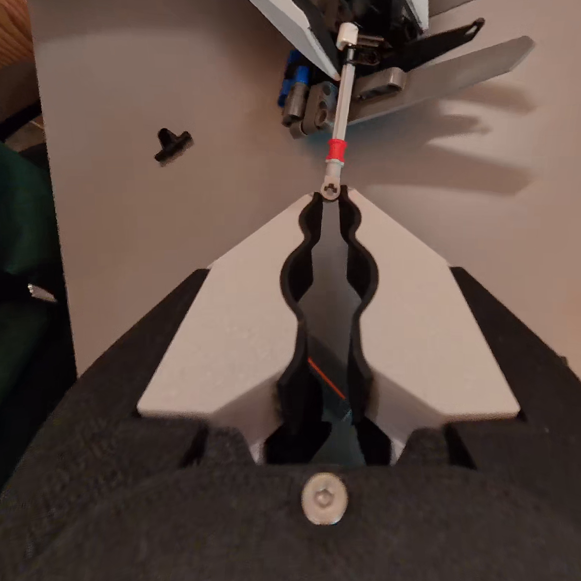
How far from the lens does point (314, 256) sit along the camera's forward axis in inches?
6.75

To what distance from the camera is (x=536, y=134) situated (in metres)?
0.136

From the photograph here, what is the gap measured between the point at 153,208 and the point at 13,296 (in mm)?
87

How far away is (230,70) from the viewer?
213 millimetres

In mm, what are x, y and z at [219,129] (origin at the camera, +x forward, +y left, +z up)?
(209, 38, 91)

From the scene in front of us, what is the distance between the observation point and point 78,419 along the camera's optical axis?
0.229ft

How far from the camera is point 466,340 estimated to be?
7.5 cm

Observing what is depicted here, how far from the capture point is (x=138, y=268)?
0.217 metres

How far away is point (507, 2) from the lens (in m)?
0.147

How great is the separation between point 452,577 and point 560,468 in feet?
0.079

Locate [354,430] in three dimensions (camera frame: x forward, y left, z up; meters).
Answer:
(0.153, -0.025, -0.050)

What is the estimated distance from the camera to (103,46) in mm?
269

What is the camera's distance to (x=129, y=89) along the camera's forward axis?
248 mm

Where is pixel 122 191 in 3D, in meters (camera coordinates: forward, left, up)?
(0.233, 0.098, 0.061)

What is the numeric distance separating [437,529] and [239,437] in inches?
1.16
